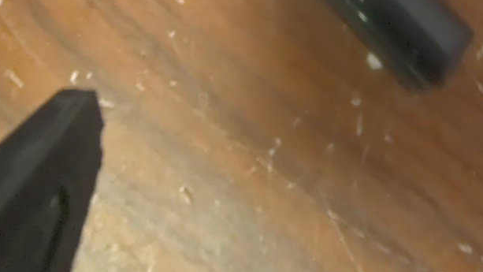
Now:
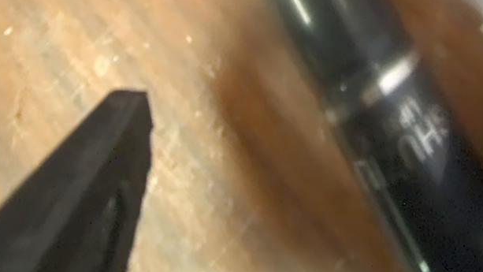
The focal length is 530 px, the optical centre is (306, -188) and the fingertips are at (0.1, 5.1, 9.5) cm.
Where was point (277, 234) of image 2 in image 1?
[247, 112]
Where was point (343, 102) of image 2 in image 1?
out of view
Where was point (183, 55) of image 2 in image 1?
out of view
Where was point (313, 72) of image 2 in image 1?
out of view
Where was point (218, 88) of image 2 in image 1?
[188, 10]
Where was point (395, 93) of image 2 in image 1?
out of view
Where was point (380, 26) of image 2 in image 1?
out of view
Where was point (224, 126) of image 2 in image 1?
[196, 38]
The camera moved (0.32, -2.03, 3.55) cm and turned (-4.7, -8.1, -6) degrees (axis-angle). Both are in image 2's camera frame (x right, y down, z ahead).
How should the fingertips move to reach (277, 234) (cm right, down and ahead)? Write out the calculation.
Match in image 1: (247, 112)
Lens distortion: small
Without the rotation = (247, 112) rotated by (4.7, 8.1, 6) degrees = (296, 51)
Disparity in y = 51 − 234 = -183 px
Pixels from centre = 51 − (-188) = 239 px
Depth = (focal length × move down − pixels from centre × move ahead) ÷ disparity = (530 × (-2.03) − 239 × 3.55) ÷ (-183) = (-1075.9 − 848.45) ÷ (-183) = -1924.35 ÷ (-183) = 10.5 cm
Right of the camera ≈ -0.6 cm
Down from the camera ≈ 7.8 cm
From the fingertips = (right, down, depth) − fingertips = (-0.6, 7.8, 10.5) − (0.1, 5.1, 9.5) = (-0.7, 2.7, 1.0) cm
Between the fingers? no
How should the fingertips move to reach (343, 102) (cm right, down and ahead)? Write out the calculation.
Match in image 1: out of view, so can't triangulate
Estimated depth ≈ 9.2 cm
Right of the camera ≈ 0.6 cm
Down from the camera ≈ 4.7 cm
From the fingertips = (right, down, depth) − fingertips = (0.6, 4.7, 9.2) − (0.1, 5.1, 9.5) = (0.5, -0.4, -0.3) cm
Between the fingers? yes
